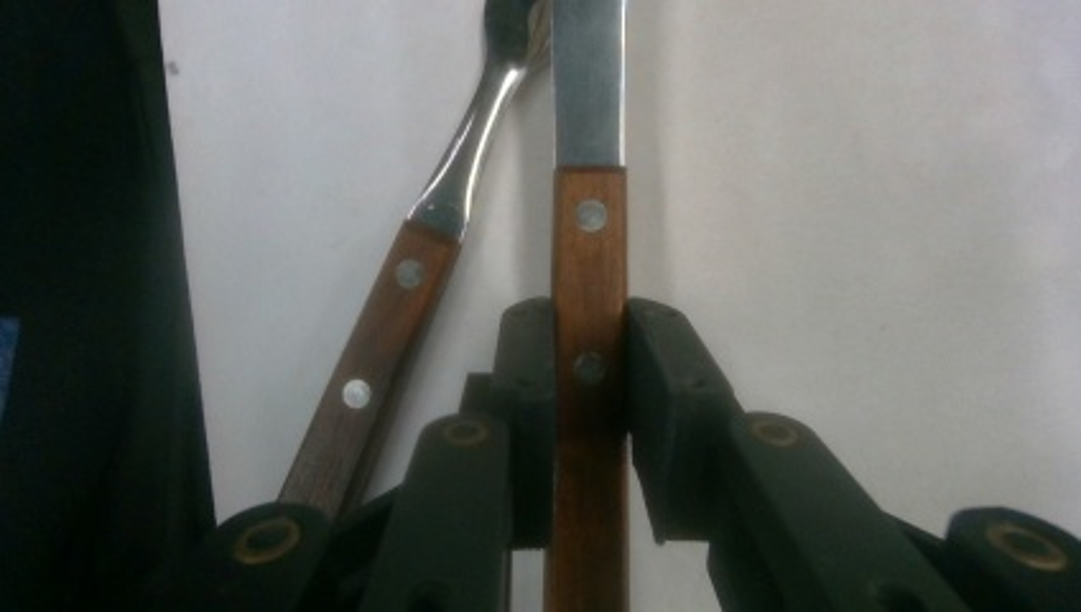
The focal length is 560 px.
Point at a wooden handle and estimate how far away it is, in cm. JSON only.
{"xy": [327, 478], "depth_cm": 10.2}
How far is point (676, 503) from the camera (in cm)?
7.1
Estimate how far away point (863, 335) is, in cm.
12.6
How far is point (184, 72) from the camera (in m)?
0.126
